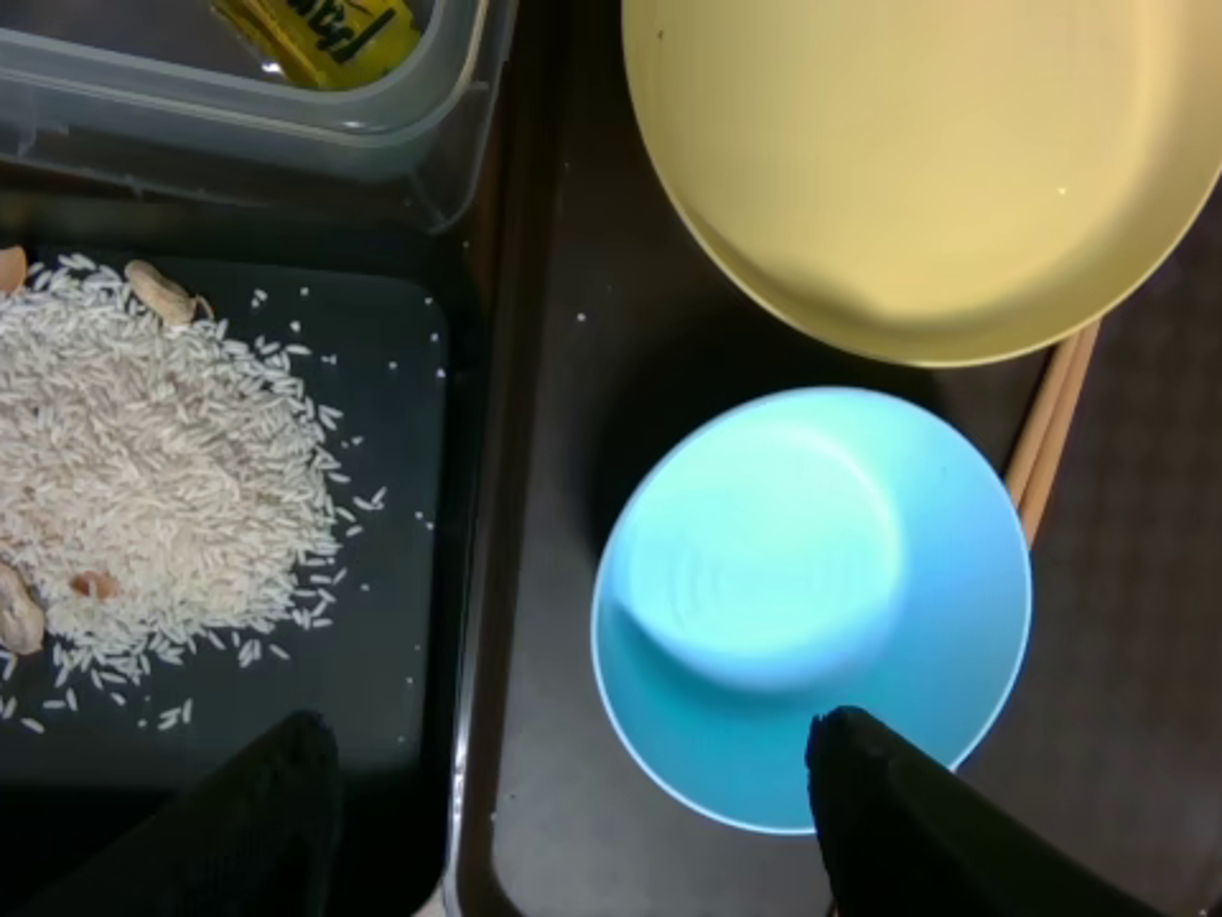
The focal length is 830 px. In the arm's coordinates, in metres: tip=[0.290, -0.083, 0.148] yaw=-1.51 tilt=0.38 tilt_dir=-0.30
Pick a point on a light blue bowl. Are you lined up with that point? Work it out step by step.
Light blue bowl: at (810, 612)
Spot straight below the gripper: (493, 519)
Error right in the picture ≈ 0.099 m
Error up in the picture ≈ -0.031 m
Picture right, in the arm's axes = (cos(yaw), sin(yaw)) = (cos(-1.51), sin(-1.51)) = (0.061, -0.998)
Picture up, in the arm's axes = (-sin(yaw), cos(yaw)) = (0.998, 0.061)
Move = error right × picture right + error up × picture up = 0.099 × (0.061, -0.998) + (-0.031) × (0.998, 0.061) = (-0.025, -0.101) m
Target = tip + move = (0.290, -0.083) + (-0.025, -0.101) = (0.265, -0.184) m
Length of the move = √((-0.025)² + (-0.101)²) = 0.104 m
Lined up (within 0.02 m)? 0.104 ≥ 0.02, so no
